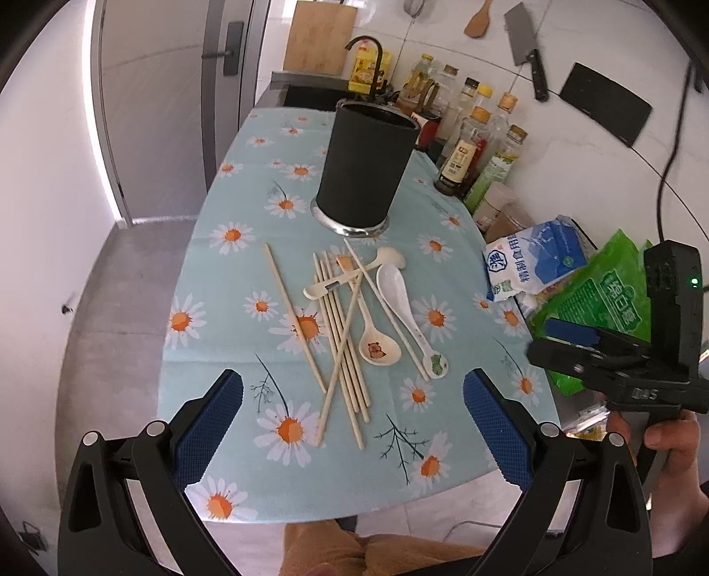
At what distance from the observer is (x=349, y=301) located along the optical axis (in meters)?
0.311

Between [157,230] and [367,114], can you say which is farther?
[157,230]

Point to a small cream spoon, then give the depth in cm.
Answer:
(325, 286), 29.2 cm

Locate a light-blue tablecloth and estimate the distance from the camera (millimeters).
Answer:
(231, 275), 291 millimeters

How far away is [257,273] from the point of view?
0.301 metres

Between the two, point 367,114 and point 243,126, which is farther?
point 243,126

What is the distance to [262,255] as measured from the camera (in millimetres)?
318

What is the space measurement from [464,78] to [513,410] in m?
0.799

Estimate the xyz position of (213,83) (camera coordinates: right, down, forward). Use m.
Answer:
(-0.650, -0.969, 0.836)

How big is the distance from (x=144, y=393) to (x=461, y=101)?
1518 millimetres

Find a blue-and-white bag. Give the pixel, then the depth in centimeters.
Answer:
(531,265), 35.5 centimeters

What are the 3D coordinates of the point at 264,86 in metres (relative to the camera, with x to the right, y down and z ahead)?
(-0.415, -0.950, 0.915)

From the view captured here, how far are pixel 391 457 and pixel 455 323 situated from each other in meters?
0.183

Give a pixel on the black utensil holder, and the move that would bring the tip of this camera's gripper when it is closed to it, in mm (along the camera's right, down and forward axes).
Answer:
(365, 173), offset (11, -181, 172)

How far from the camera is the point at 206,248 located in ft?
0.994

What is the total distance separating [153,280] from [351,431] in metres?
1.475

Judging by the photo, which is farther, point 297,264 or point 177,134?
point 177,134

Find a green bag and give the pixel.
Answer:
(597, 305)

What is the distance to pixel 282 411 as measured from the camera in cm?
22.3

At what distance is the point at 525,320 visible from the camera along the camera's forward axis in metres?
0.368

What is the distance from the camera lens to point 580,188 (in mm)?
299

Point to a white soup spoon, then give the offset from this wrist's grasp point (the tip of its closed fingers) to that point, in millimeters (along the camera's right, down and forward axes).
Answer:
(392,283), offset (42, -49, 184)

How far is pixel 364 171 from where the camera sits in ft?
0.986
